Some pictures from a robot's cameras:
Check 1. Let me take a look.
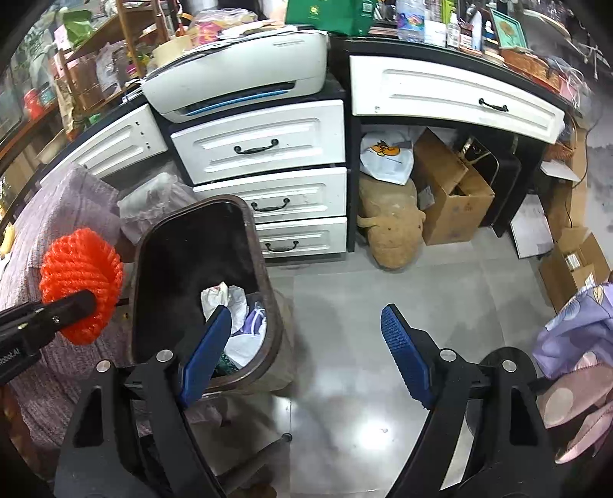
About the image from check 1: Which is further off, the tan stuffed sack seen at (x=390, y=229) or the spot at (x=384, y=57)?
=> The tan stuffed sack seen at (x=390, y=229)
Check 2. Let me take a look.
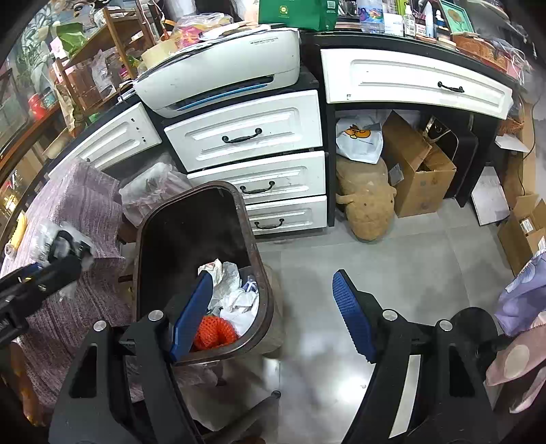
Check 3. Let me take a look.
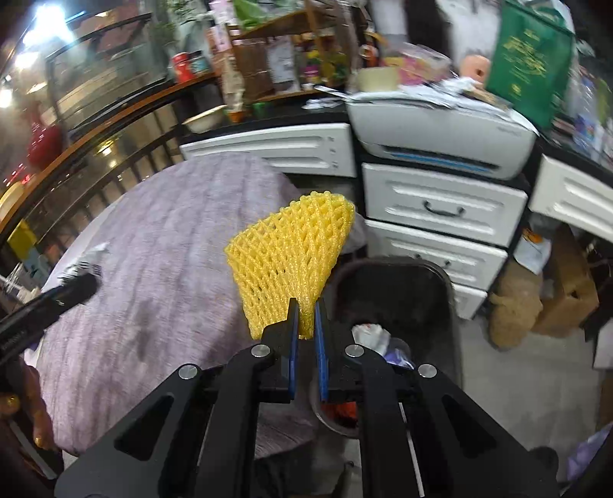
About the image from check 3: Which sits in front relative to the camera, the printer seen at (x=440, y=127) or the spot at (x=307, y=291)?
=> The spot at (x=307, y=291)
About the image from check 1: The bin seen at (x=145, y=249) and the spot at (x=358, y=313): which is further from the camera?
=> The spot at (x=358, y=313)
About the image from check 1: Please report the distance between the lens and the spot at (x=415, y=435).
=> 19 inches
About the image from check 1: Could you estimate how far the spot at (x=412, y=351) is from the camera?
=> 3 inches
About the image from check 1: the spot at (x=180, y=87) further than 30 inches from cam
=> No
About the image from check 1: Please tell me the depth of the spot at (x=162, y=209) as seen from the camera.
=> 24 inches
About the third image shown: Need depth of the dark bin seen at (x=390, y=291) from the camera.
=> 18 inches
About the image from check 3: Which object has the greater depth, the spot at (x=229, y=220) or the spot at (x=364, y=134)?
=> The spot at (x=364, y=134)
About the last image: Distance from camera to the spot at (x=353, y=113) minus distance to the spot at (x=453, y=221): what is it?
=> -3 inches
